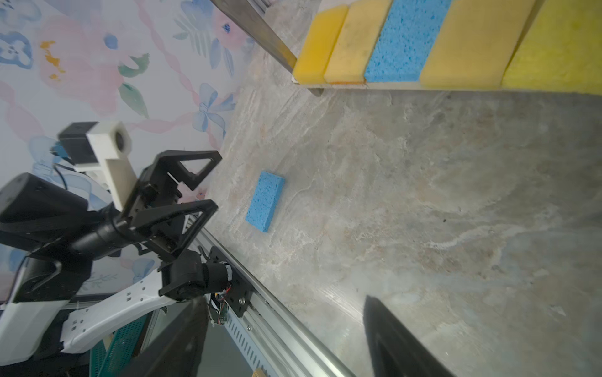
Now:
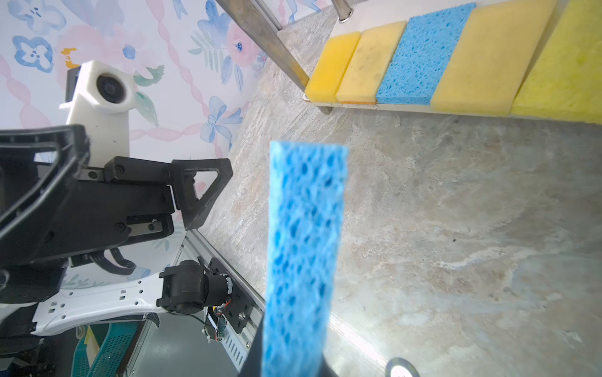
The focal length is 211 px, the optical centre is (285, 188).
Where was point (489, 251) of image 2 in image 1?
[479, 230]
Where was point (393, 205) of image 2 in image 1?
[384, 188]
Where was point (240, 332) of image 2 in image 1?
[241, 316]
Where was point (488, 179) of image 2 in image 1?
[479, 156]
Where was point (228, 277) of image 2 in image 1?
[227, 265]
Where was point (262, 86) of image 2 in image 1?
[252, 69]
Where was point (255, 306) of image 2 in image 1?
[254, 291]
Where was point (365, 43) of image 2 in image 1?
[352, 17]
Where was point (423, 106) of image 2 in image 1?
[412, 83]
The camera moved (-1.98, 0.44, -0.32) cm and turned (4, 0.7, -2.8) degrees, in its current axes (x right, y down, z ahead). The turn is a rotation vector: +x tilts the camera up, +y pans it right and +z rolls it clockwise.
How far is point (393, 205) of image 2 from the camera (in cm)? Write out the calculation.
Same point in image 1: (384, 188)
Lens distortion: small
With the camera's turn undone = (384, 188) rotated by (-4, -0.7, 2.8) degrees = (381, 207)
Parallax in x = 381 - 393 = -12 px
Pixels from centre = 381 - 285 = 96 px
Depth = (focal length · move right - pixels from centre · move ahead) / parallax = (211 · (-1.98) - 96 · (-0.32)) / (-12) = (-417.78 - (-30.72)) / (-12) = -387.06 / (-12) = 32.3 cm
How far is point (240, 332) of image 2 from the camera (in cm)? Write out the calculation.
Same point in image 1: (241, 316)
Lens distortion: small, but non-square pixels can throw off triangulation
Depth by eye ≈ 43.9 cm
